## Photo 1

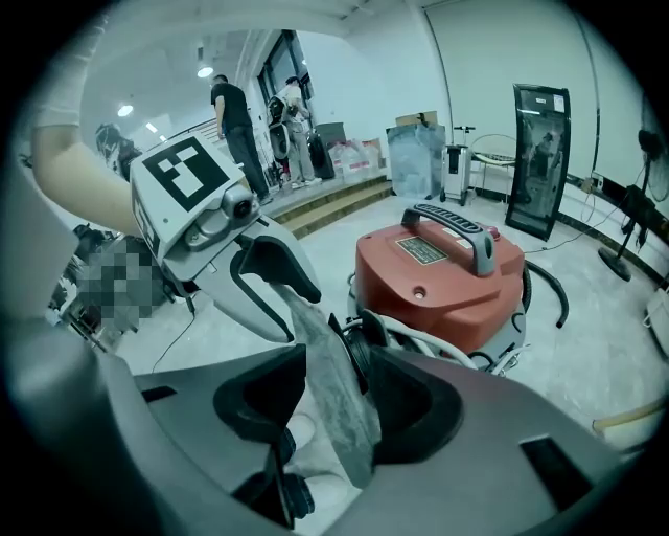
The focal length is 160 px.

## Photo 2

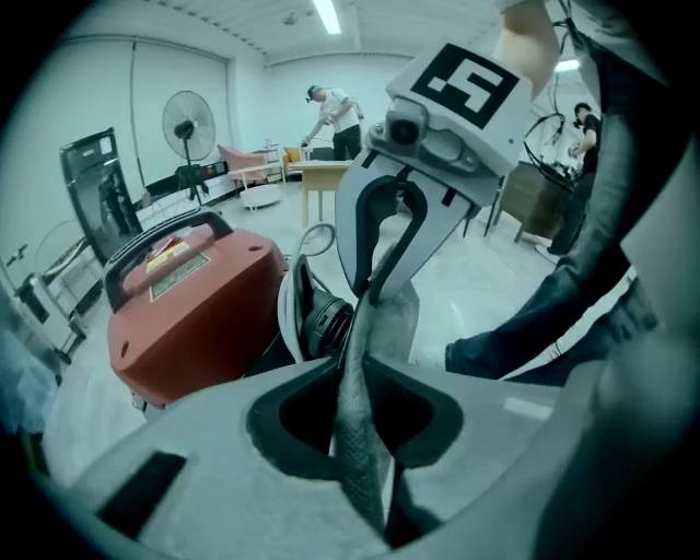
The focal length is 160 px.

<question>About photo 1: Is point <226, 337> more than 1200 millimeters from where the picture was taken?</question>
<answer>nope</answer>
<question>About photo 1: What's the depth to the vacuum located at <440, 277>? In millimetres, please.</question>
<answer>140</answer>
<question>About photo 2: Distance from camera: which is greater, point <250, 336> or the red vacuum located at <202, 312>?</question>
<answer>point <250, 336></answer>
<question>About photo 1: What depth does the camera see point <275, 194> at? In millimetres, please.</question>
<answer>2126</answer>
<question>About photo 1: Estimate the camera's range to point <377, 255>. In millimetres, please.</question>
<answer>186</answer>
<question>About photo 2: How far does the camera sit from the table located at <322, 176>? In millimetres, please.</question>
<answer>761</answer>
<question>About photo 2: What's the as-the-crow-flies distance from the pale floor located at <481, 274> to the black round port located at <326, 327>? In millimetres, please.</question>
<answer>1045</answer>
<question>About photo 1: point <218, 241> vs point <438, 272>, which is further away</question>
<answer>point <438, 272></answer>
